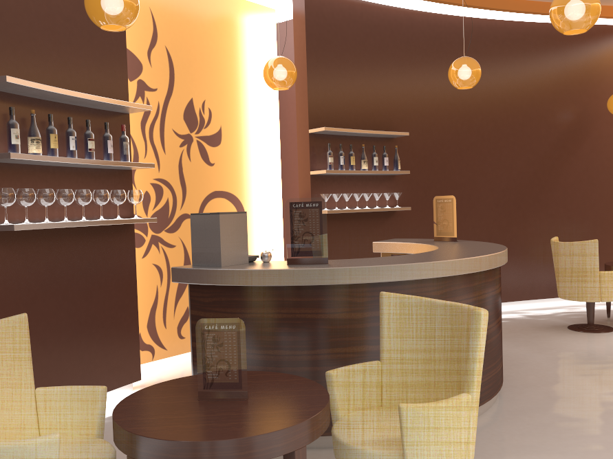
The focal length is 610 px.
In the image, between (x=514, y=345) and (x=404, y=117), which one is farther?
(x=404, y=117)

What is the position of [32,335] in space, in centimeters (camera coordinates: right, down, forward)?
(-180, 70, 404)

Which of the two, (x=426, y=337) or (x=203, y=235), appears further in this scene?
(x=203, y=235)

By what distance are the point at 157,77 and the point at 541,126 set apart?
16.6 feet

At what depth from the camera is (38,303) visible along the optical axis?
409cm

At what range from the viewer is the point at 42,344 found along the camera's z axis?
162 inches

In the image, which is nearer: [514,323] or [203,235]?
[203,235]

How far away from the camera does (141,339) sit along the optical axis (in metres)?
5.86

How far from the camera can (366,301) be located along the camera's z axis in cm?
362

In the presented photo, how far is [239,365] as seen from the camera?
8.25 feet

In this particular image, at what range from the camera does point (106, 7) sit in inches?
131

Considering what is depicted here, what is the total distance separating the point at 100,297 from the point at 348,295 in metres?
2.05

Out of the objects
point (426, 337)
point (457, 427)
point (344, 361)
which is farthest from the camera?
point (344, 361)

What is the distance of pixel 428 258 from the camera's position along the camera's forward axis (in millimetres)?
3944

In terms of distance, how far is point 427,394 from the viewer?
9.67 feet

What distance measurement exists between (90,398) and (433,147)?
5.71m

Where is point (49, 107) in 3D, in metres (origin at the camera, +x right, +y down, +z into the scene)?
(-1.76, -0.84, 4.20)

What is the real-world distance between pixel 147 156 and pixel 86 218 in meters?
1.55

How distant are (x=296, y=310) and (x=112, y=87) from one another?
2.40 m

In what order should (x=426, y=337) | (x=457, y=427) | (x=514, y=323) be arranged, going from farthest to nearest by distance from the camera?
1. (x=514, y=323)
2. (x=426, y=337)
3. (x=457, y=427)

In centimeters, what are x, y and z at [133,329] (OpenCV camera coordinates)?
(-138, 80, 489)

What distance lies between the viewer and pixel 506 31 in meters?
7.92

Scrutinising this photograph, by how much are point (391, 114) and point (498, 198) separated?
6.29 ft
